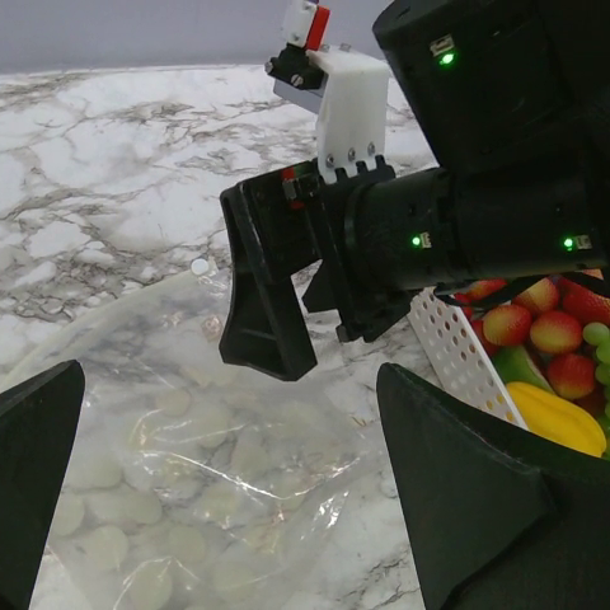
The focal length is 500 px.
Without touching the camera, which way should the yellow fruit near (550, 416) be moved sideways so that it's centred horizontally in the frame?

Left

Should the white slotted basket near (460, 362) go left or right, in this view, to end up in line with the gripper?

Left

